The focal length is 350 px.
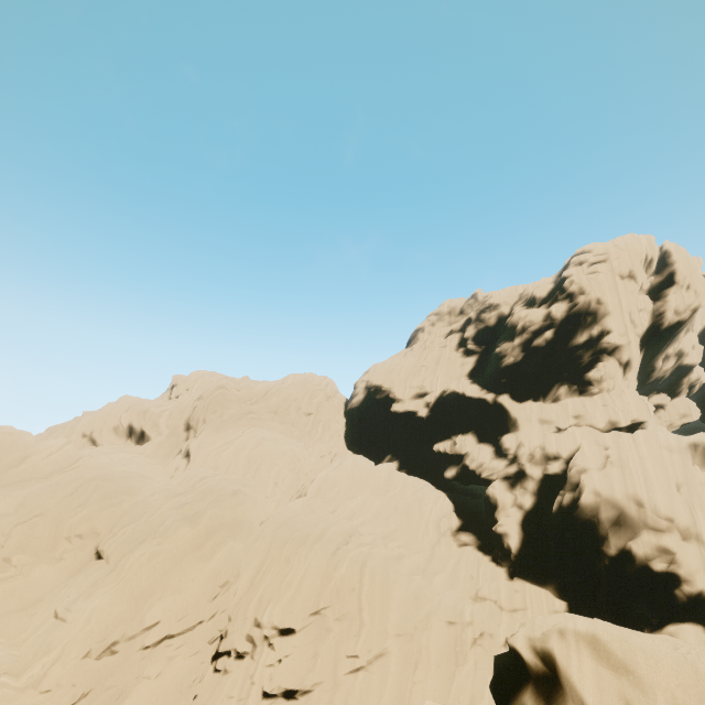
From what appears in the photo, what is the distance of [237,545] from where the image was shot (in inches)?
872

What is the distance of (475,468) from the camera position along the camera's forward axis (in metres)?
33.8

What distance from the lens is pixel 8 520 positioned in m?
20.0

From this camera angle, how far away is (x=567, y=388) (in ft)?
110

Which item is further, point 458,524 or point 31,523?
point 458,524

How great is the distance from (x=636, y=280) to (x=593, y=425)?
1610 centimetres

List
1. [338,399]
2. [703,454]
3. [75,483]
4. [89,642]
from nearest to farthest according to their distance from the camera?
[89,642]
[75,483]
[703,454]
[338,399]

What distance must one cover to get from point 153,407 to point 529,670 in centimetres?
4400

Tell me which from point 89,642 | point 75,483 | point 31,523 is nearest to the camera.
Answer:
point 89,642

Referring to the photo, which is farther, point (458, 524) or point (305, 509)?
point (458, 524)

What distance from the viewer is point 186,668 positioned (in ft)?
60.1

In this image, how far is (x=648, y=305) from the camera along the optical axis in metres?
35.3

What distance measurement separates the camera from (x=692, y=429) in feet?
204

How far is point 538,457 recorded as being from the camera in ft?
96.9

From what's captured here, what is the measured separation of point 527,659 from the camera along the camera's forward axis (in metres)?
7.16

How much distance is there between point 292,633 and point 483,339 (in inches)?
1503

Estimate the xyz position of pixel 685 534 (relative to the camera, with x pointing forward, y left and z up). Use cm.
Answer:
(2366, -2236, -1223)

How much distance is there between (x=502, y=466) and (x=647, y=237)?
1095 inches

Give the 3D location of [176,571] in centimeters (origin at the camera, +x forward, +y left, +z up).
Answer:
(1952, 973, -1211)

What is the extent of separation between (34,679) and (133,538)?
20.5 ft

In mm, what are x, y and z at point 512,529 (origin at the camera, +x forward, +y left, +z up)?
(28312, -12873, -14200)

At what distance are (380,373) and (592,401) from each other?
25.6 metres

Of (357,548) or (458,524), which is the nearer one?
(357,548)
